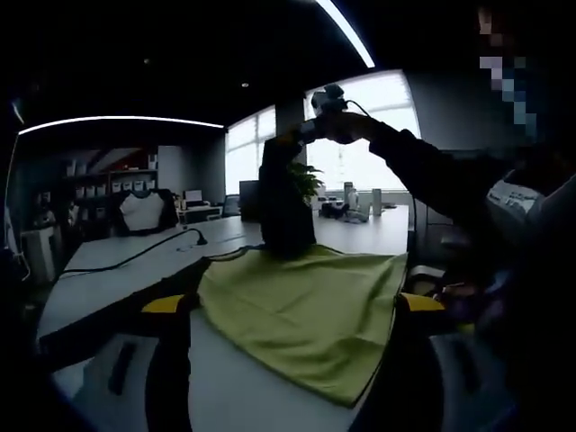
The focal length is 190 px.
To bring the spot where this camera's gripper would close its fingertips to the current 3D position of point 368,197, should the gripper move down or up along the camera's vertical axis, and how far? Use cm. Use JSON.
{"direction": "up", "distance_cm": 27.3}

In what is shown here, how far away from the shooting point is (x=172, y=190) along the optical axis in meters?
4.347

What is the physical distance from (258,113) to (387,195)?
3.011 meters

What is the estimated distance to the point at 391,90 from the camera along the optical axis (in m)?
1.945

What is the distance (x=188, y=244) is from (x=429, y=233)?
2347mm

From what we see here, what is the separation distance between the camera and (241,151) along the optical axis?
12.950 feet

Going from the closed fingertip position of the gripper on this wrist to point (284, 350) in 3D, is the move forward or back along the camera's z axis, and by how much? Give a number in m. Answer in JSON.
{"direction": "forward", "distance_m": 0.028}

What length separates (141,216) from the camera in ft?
2.810

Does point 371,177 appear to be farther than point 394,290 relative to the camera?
Yes

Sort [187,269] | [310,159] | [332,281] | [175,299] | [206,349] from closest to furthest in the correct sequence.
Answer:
[175,299], [206,349], [332,281], [187,269], [310,159]

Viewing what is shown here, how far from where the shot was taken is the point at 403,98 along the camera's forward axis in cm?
187.1

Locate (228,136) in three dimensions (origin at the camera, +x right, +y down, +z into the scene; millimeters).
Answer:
(-1675, -1941, 4226)

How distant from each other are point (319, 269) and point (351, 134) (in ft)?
0.957

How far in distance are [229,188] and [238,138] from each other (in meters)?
1.219

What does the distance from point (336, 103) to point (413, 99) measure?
2389 millimetres

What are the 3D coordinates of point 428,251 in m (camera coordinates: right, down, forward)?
(1.640, 0.460, 1.858)

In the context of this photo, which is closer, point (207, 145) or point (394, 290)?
point (394, 290)

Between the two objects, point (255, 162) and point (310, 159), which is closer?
point (310, 159)

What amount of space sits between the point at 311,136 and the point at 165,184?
519.1 centimetres

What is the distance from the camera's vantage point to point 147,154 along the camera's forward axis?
3677mm

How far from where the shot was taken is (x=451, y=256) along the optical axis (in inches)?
65.34

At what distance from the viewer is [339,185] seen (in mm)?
2691

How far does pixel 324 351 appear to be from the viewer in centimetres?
14.6

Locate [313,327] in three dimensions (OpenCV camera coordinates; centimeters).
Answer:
(2.1, 13.1, 18.9)

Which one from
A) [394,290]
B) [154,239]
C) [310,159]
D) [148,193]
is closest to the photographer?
[394,290]

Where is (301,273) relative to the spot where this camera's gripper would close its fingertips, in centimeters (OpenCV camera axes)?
(1.5, 6.2, 22.2)

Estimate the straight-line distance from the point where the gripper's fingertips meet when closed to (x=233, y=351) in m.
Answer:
0.113
